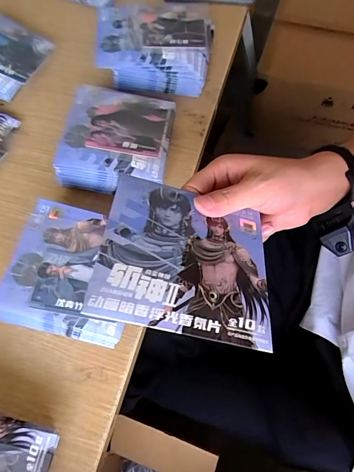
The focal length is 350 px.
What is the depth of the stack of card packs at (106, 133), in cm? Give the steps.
Edges: (62, 134), (167, 153)
Actual size ≈ 14.3 cm
Apparent size = √((167 - 62)² + (153 - 134)²) = 107 px
Depth = focal length · actual size / apparent size = 350 · 14.3 / 107 = 46.8 cm
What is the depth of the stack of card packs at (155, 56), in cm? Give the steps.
Edges: (96, 52), (210, 52)
Actual size ≈ 17.5 cm
Apparent size = 210 - 96 = 114 px
Depth = focal length · actual size / apparent size = 350 · 17.5 / 114 = 53.7 cm
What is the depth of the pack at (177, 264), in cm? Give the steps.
Edges: (84, 298), (272, 336)
Actual size ≈ 14.6 cm
Apparent size = √((272 - 84)² + (336 - 298)²) = 192 px
Depth = focal length · actual size / apparent size = 350 · 14.6 / 192 = 26.6 cm
